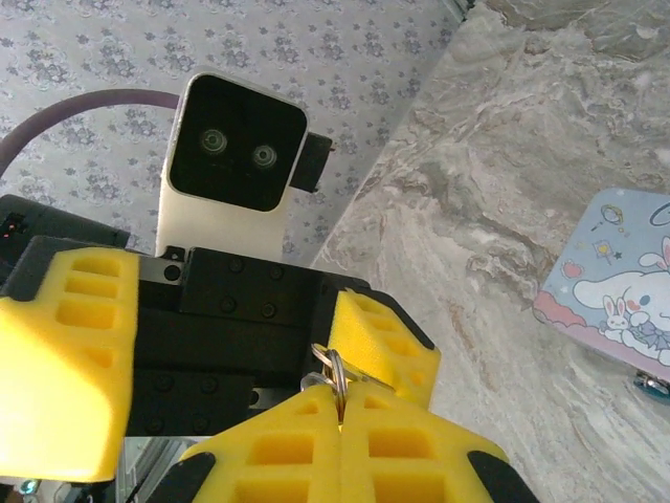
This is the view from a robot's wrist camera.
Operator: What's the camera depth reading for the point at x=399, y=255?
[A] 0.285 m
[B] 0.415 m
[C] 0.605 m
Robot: [C] 0.605 m
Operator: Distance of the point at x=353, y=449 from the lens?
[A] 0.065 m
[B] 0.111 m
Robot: [A] 0.065 m
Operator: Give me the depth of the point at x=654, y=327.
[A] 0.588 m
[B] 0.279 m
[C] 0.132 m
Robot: [B] 0.279 m
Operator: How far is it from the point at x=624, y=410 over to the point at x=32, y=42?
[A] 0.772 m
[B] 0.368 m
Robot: [A] 0.772 m
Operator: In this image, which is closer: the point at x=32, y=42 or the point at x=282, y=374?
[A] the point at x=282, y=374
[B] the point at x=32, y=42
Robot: [A] the point at x=282, y=374
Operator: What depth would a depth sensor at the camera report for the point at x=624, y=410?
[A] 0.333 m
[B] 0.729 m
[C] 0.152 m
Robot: [A] 0.333 m
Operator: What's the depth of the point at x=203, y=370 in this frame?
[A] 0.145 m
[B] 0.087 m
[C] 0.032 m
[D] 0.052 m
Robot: [A] 0.145 m
